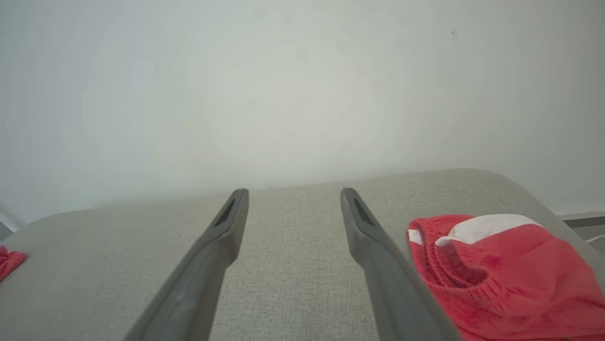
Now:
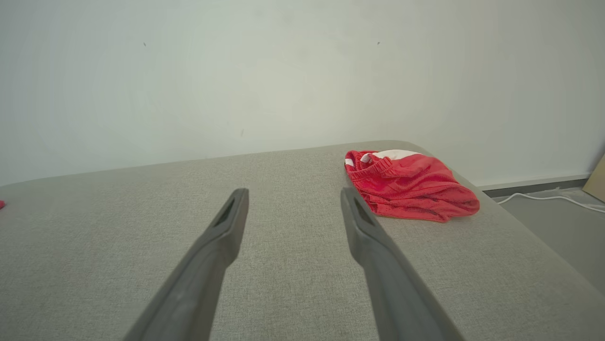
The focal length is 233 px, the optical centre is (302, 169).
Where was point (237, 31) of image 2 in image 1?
[260, 35]
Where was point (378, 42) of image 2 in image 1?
[456, 30]
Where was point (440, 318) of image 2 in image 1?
on the gripper
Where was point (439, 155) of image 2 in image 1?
[536, 177]
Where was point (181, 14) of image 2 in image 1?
[192, 23]
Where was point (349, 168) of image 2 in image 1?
[416, 254]
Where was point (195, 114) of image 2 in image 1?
[220, 137]
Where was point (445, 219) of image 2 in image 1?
out of view
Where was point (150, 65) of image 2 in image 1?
[166, 85]
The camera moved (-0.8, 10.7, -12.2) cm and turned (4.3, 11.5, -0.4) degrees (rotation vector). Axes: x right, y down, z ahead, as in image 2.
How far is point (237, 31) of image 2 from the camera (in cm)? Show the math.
In image 1: (260, 35)
Lens distortion: small
Corrected for the turn = (260, 35) rotated by (-4.3, -11.5, 0.4) degrees = (213, 50)
Disparity in x = 213 - 237 = -24 px
Pixels from centre = 213 - 302 = -89 px
Depth = (focal length · move right - pixels from centre · move ahead) / disparity = (233 · (-0.8) - (-89) · (-12.2)) / (-24) = (-186.4 - 1085.8) / (-24) = -1272.2 / (-24) = 53.0 cm
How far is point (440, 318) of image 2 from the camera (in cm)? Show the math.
In image 1: it moves with the camera, so can't triangulate
Depth ≈ 5.4 cm
